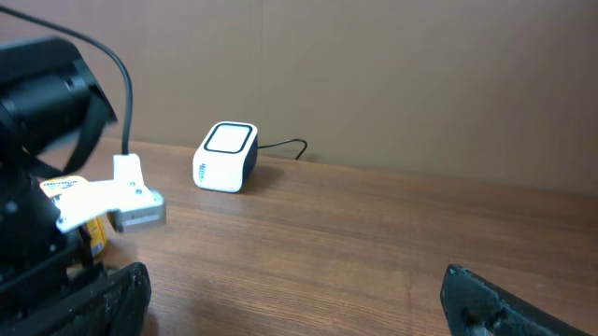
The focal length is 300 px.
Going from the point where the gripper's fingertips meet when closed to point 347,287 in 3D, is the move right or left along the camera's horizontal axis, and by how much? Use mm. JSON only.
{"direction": "right", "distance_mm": 57}

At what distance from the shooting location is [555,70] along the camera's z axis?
50.6cm

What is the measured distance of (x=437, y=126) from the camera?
0.58 m

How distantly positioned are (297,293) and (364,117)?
1.273 feet

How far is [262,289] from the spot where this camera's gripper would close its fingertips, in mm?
259

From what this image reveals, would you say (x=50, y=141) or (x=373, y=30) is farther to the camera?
(x=373, y=30)

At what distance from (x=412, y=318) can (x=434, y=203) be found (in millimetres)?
260

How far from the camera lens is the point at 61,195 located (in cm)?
23.9

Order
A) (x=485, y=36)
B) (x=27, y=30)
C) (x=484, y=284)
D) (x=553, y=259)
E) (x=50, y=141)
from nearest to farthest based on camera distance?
(x=484, y=284), (x=50, y=141), (x=553, y=259), (x=485, y=36), (x=27, y=30)

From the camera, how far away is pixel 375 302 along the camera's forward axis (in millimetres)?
320

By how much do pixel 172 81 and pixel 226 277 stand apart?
48.3 centimetres

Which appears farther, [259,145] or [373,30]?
[259,145]

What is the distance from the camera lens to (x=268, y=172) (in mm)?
601

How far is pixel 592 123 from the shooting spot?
52.5 cm

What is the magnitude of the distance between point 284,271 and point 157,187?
11.79 inches

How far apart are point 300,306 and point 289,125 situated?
0.41 metres

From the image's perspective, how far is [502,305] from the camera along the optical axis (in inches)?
2.68

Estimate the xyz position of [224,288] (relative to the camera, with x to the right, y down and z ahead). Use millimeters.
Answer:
(-78, 134, 331)

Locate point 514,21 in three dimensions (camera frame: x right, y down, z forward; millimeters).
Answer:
(356, -237, 490)

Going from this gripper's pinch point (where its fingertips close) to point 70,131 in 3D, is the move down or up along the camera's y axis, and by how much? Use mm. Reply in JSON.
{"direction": "up", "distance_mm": 59}

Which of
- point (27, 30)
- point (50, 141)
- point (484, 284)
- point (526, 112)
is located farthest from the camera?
point (27, 30)

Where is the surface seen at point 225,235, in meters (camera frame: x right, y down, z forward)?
(-0.096, 0.094, 0.414)

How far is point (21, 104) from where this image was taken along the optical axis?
17.9 centimetres

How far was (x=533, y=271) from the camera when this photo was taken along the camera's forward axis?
0.37 meters

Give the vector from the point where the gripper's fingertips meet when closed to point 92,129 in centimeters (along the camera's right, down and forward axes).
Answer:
(-13.8, -6.1, 11.0)

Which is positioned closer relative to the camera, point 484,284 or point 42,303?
point 484,284

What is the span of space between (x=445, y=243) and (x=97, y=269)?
40.6 centimetres
